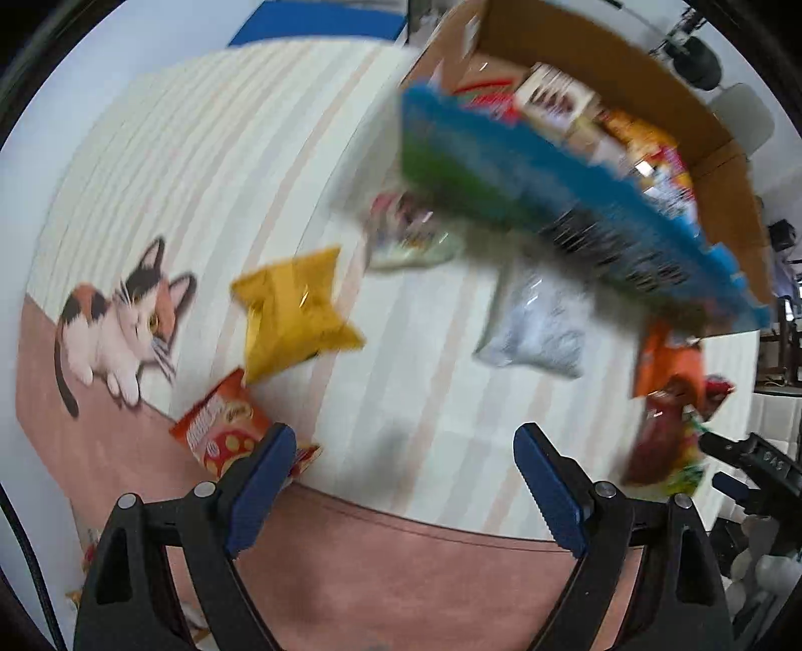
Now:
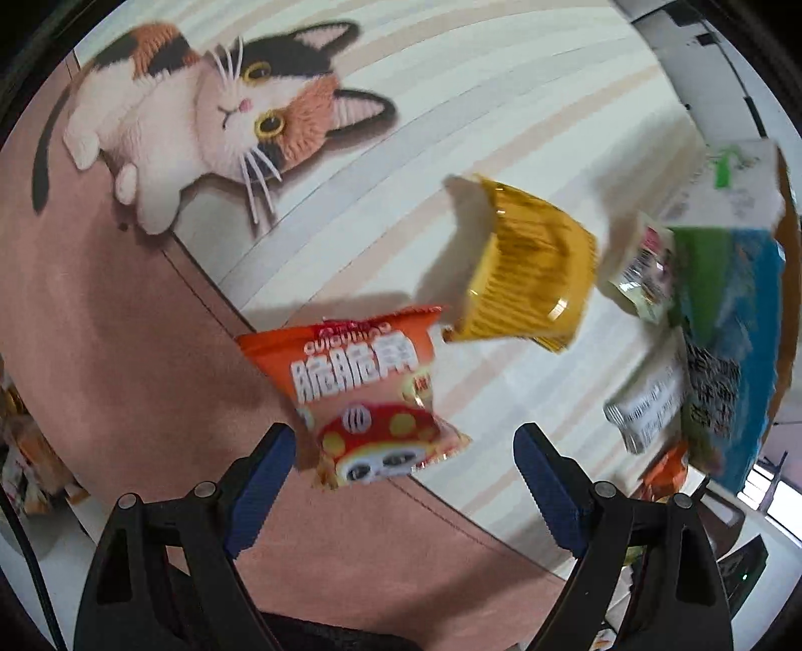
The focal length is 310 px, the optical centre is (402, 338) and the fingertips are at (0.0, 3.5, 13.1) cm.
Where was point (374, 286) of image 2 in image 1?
[225, 374]
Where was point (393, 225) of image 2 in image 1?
[218, 338]
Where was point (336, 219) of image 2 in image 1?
[196, 352]
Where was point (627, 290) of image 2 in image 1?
[387, 259]
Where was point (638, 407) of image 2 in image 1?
[511, 336]
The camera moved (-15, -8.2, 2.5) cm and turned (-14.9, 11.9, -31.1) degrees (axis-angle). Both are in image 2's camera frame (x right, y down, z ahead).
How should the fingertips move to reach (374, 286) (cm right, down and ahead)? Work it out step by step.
Match in image 1: (225, 374)
Lens distortion: too large to triangulate
Depth: about 15.2 cm
Right of the camera = (x - centre x) * depth / focal length = (374 - 402) * 15.2 / 310 = -1.4 cm
Down from the camera = (y - centre y) * depth / focal length = (286 - 338) * 15.2 / 310 = -2.5 cm
Offset = (right, down, depth) - fingertips = (-1.4, -2.5, 15.2) - (0.0, 3.5, 13.1) = (-1.4, -6.0, 2.1) cm
Between the fingers? no
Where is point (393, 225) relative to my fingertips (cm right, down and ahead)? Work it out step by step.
Match in image 1: (218, 338)
Lens distortion: too large to triangulate
Depth: about 14.6 cm
Right of the camera: about -0.4 cm
Down from the camera: about -5.6 cm
Offset = (right, down, depth) - fingertips = (-0.4, -5.6, 14.6) - (0.0, 3.5, 13.1) = (-0.4, -9.1, 1.5) cm
Between the fingers? no
